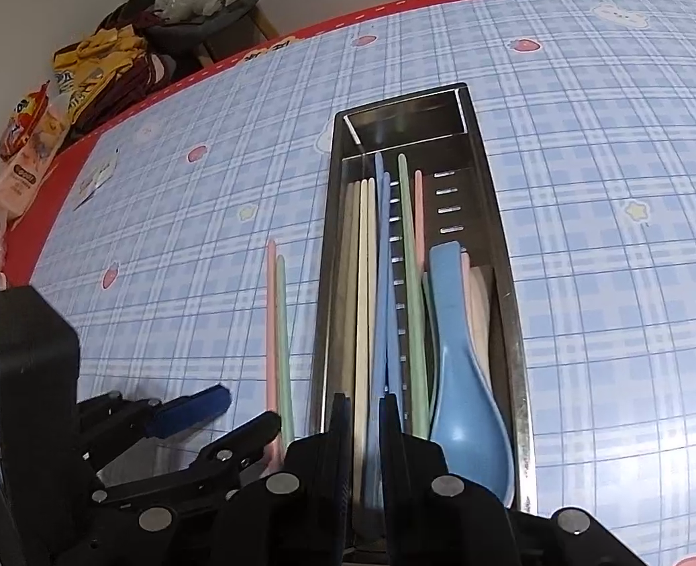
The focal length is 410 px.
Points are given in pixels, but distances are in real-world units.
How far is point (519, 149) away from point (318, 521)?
26.9 cm

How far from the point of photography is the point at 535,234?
0.227m

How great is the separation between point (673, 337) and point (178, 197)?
426 mm

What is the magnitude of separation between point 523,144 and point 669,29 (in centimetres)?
26.3

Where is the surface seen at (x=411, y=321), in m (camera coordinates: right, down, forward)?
(0.032, 0.020, 0.210)

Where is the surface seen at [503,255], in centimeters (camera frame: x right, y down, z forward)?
(7.2, -1.3, 18.4)

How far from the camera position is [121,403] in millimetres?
205

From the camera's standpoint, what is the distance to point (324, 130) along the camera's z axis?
349 millimetres

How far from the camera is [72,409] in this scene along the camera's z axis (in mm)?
98

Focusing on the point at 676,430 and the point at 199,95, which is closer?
the point at 676,430

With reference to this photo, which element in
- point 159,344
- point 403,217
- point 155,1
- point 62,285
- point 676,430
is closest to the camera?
point 676,430

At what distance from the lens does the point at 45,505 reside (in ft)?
0.288

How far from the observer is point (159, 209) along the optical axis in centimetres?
39.5

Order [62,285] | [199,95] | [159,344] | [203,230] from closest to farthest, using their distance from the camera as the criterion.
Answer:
[159,344] < [203,230] < [62,285] < [199,95]

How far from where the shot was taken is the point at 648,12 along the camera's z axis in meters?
0.288

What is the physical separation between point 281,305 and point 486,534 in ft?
0.732

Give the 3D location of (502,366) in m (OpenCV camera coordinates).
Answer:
(0.071, 0.038, 0.178)

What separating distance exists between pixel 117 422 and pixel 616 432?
9.94 inches

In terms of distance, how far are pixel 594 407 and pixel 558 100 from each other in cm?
23.3

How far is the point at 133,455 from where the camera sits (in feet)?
0.851

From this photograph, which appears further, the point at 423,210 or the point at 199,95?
the point at 199,95

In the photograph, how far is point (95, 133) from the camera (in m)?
0.648
